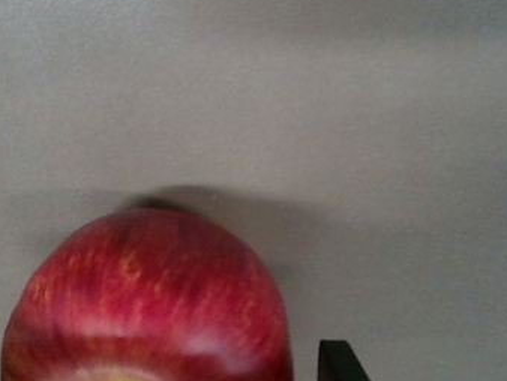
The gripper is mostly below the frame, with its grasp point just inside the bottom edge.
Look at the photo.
- Find how much the apple is above or below the end effector axis, per the wrist camera.
(A) 2.3 centimetres up (B) 2.3 centimetres down
- (A)
- What's the depth to the apple?
(A) 5.3 centimetres (B) 8.0 centimetres (C) 3.5 centimetres (D) 12.2 centimetres
- (D)
